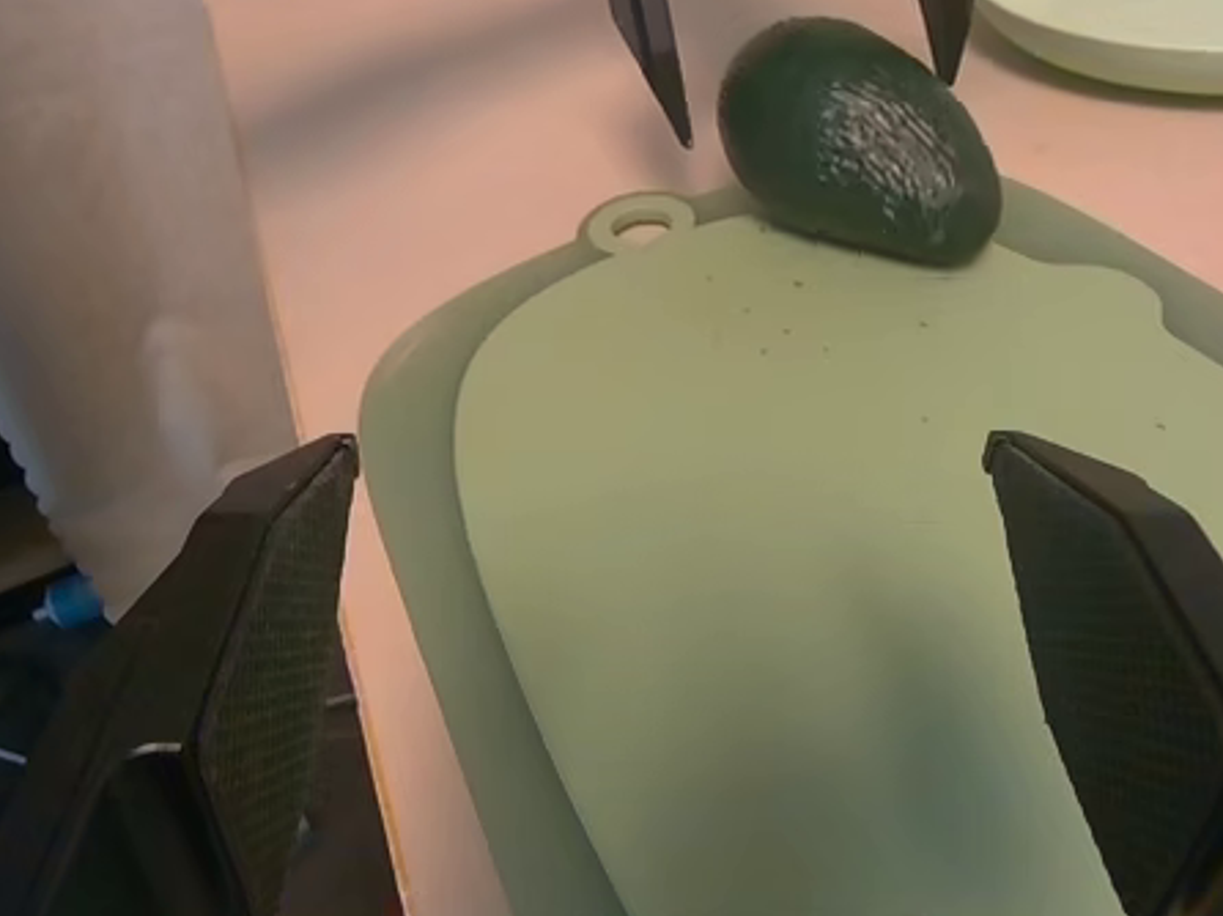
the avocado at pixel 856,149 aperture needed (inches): 2.3
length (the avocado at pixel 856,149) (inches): 3.4
